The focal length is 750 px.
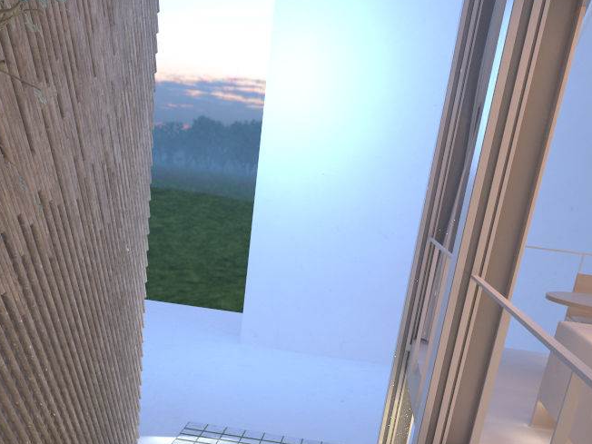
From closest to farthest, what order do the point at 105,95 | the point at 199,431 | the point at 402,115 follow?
the point at 105,95, the point at 199,431, the point at 402,115

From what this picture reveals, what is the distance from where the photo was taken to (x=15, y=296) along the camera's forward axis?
114 inches

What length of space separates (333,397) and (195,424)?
2084 mm

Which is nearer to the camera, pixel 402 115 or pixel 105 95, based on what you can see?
pixel 105 95

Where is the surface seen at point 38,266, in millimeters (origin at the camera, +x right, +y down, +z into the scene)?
(-1041, 159, 3184)

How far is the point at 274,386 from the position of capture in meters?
8.33

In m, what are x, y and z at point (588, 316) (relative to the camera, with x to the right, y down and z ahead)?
(1.42, 0.44, 3.85)

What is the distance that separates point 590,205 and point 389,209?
2348 millimetres

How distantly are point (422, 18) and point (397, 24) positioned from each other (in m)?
0.28

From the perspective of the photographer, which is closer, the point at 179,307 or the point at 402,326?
the point at 402,326

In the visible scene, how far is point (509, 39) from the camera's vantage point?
2065 millimetres

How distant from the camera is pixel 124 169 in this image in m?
4.91

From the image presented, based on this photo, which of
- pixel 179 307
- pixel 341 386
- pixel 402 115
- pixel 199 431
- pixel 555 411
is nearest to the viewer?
pixel 555 411

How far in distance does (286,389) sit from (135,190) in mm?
3642

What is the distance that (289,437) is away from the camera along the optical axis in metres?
6.53

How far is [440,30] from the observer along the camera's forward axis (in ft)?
33.0

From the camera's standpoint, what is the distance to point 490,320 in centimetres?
215

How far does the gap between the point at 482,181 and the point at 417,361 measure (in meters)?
1.51

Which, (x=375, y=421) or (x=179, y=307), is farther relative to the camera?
(x=179, y=307)

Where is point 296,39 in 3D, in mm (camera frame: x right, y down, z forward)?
(-19, -1900, 10208)

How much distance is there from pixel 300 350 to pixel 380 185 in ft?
7.23

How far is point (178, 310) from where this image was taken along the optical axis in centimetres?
1248

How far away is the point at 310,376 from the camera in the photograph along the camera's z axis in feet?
29.6
